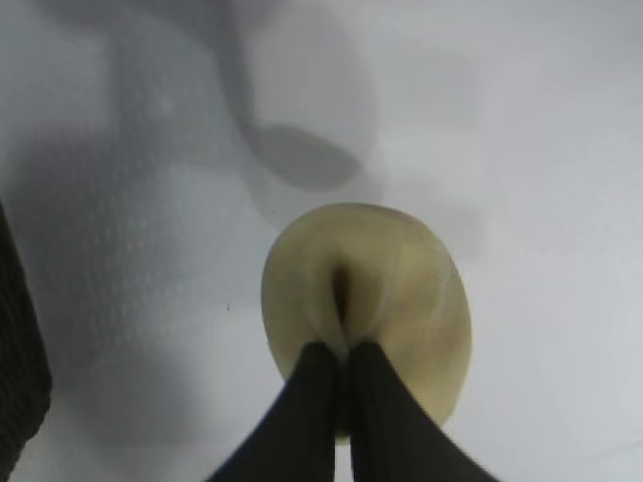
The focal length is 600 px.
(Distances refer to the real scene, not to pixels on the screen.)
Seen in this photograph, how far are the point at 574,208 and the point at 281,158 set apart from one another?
0.109 metres

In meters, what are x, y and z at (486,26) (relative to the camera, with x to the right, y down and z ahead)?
(0.058, -0.075, 0.210)

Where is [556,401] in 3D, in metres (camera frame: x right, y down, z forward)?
(0.089, 0.061, 0.227)

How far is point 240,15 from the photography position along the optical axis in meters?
0.227

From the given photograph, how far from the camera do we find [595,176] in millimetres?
211

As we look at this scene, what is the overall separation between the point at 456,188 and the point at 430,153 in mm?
16

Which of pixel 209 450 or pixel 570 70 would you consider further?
pixel 209 450

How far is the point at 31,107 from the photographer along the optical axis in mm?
252

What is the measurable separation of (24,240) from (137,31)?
10.3 cm

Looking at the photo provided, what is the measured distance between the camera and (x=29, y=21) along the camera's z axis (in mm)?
246

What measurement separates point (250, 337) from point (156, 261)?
0.166ft

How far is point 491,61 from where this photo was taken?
21.2 centimetres

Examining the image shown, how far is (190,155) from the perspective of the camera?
241mm

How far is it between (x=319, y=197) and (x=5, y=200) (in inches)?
5.41

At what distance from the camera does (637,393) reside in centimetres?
22.0

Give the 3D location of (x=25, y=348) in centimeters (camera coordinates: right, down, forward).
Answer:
(-12.1, 4.4, 25.1)

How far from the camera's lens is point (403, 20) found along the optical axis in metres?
0.216

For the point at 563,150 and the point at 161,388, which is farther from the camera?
the point at 161,388

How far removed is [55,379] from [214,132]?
0.134 metres

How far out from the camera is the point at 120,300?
0.259 metres
